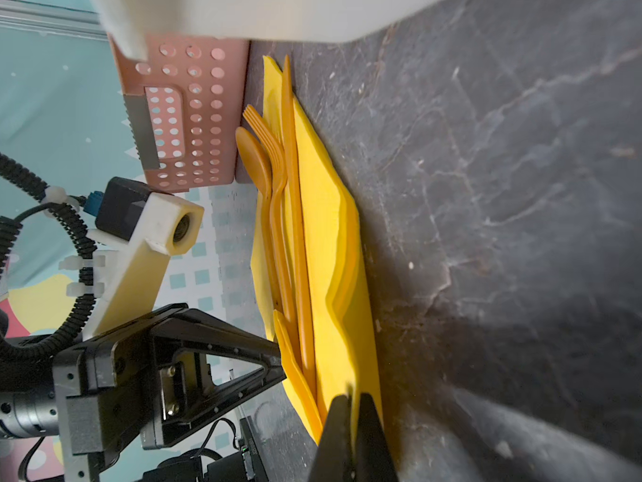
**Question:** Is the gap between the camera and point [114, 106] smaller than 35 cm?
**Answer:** no

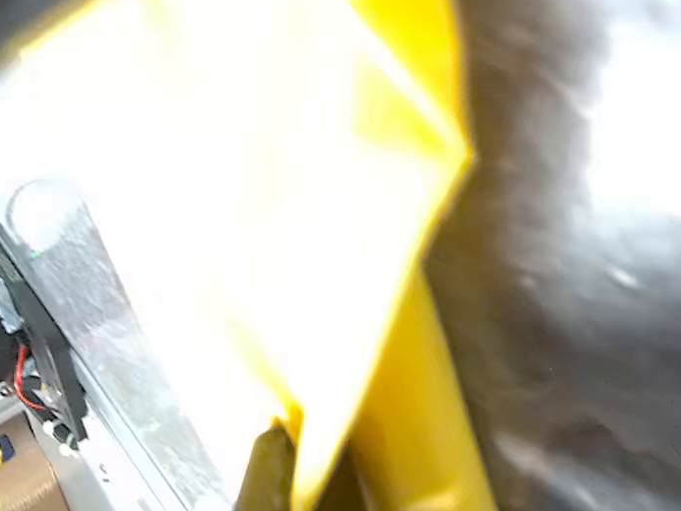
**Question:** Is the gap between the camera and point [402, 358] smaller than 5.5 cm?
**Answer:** no

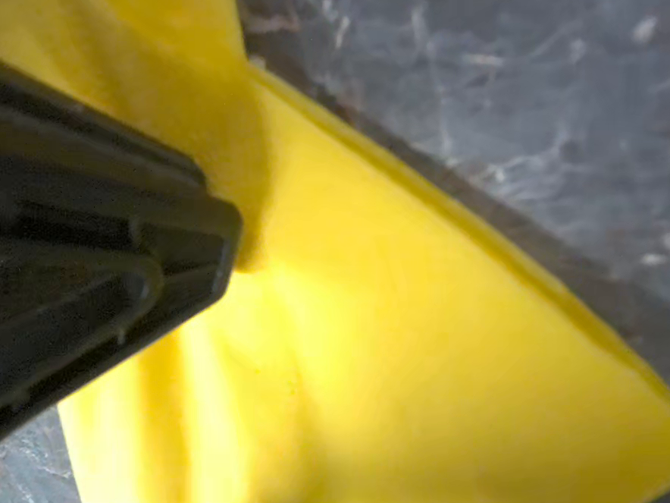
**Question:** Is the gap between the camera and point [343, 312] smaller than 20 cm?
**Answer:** yes

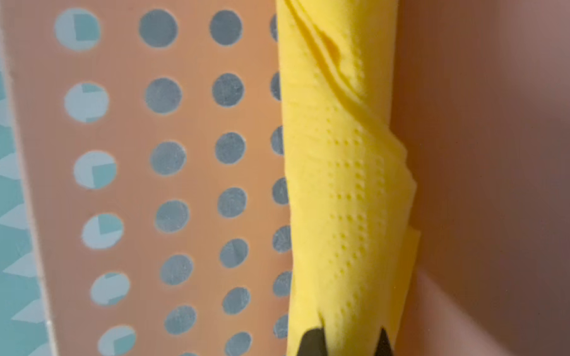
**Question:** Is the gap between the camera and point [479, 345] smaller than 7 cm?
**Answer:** no

